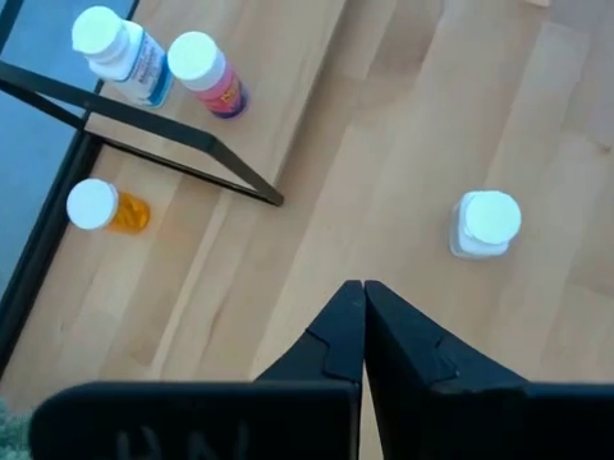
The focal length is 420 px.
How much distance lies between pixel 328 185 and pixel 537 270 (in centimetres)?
20.6

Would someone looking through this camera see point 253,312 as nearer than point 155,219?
Yes

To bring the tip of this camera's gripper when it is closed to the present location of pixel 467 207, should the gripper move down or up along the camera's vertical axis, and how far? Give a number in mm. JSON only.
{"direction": "up", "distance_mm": 37}

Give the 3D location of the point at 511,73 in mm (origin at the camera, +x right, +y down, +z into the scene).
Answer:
(196, -151, 390)

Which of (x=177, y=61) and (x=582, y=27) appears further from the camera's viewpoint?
(x=582, y=27)

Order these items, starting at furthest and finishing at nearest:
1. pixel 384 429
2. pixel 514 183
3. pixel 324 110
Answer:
pixel 324 110 > pixel 514 183 > pixel 384 429

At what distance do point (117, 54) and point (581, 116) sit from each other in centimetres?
40.5

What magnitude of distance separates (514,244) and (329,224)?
0.170 meters

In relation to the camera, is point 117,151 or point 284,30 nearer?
point 284,30

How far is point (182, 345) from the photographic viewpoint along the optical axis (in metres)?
0.404

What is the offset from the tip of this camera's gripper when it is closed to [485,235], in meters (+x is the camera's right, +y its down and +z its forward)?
(0.116, -0.016, 0.186)

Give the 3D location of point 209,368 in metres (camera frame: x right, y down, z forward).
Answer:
(-0.093, 0.132, 0.396)

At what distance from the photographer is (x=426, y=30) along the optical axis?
1.343 ft

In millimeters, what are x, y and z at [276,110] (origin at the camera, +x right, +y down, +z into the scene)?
(-27, -107, 372)

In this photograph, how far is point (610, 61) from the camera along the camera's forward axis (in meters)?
0.376

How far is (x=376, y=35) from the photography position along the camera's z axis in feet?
1.366

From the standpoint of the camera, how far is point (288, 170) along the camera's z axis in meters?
0.412

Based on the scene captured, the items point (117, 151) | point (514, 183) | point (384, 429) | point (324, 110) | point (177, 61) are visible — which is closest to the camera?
point (384, 429)

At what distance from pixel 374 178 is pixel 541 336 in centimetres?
20.6

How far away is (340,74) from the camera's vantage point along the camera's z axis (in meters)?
0.417

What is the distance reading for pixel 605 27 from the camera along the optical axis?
381 mm

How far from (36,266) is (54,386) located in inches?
4.84

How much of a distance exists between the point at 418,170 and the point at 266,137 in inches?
5.75

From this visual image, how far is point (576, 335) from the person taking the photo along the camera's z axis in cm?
34.6

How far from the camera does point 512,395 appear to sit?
0.035m

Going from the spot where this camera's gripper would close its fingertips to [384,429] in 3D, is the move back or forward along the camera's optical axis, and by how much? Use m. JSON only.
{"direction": "back", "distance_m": 0.030}

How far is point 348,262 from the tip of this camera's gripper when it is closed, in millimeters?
282
